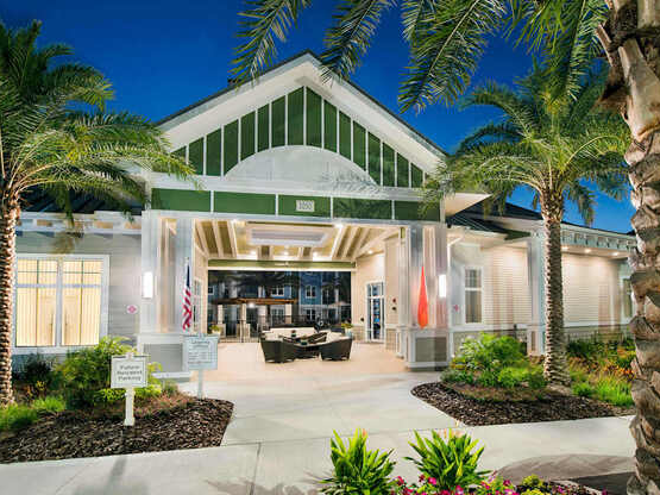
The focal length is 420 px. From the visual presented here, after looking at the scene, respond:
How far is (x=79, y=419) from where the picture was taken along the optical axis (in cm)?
632

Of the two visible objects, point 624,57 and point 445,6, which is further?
point 445,6

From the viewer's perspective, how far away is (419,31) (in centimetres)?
498

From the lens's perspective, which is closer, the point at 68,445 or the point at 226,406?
the point at 68,445

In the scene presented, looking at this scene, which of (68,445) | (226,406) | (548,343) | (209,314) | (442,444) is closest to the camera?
(442,444)

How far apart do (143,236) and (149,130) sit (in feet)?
9.56

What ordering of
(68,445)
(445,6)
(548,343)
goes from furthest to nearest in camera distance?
1. (548,343)
2. (68,445)
3. (445,6)

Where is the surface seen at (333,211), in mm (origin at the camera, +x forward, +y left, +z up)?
(10820, -93, 944)

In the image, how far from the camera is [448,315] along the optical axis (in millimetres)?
11653

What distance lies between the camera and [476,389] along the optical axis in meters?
7.91

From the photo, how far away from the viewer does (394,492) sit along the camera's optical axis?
3.28m

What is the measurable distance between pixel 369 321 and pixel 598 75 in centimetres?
1370

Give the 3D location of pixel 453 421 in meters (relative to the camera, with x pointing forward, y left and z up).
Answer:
(6.49, -1.93, -2.72)

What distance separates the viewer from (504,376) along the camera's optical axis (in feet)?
25.7

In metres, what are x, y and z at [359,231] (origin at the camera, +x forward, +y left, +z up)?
(16.33, -1.17, 0.63)

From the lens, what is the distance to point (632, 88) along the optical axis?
2383 mm

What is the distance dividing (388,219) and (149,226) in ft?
19.8

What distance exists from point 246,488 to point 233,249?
14709 mm

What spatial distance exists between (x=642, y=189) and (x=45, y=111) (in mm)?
8646

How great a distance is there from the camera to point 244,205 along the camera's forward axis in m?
10.4

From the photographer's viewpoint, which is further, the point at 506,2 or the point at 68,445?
the point at 68,445

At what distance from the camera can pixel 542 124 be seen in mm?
9554

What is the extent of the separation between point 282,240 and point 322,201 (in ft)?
14.3
